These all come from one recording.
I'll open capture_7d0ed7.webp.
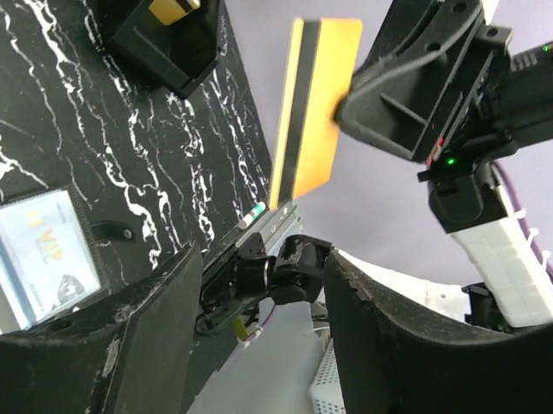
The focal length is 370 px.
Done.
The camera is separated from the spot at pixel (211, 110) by 57.8 cm.
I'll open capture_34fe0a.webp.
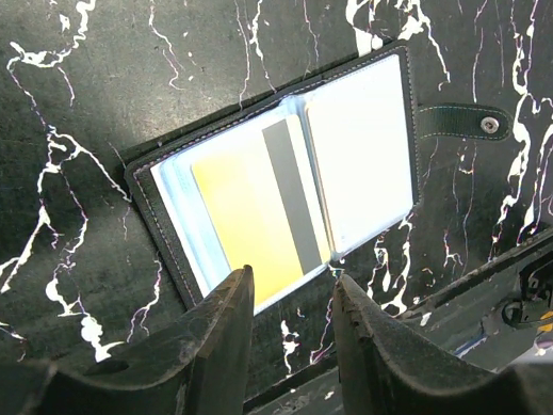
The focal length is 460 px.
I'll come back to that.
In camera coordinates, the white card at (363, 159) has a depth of 24.1 cm.
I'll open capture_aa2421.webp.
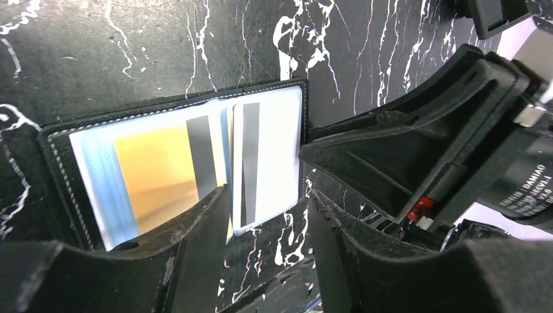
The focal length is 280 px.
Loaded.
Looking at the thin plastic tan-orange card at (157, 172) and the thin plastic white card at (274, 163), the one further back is the thin plastic white card.
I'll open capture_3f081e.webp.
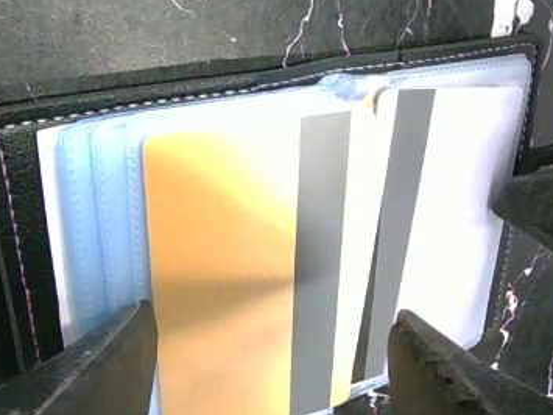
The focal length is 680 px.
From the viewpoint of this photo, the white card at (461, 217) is 19.6 cm away.
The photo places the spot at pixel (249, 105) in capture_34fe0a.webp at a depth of 20.8 cm.
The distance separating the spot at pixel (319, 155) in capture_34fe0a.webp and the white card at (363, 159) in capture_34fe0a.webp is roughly 3.1 cm.
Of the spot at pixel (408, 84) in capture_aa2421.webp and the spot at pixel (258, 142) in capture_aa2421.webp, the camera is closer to the spot at pixel (258, 142) in capture_aa2421.webp.
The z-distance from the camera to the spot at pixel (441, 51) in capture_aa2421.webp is 35.1 cm.
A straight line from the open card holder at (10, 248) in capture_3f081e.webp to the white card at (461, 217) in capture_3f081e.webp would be 12.4 cm long.
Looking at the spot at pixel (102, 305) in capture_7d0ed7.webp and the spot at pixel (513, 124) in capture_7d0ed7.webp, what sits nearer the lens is the spot at pixel (102, 305) in capture_7d0ed7.webp.
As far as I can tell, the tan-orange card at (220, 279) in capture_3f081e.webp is 15.4 cm from the camera.
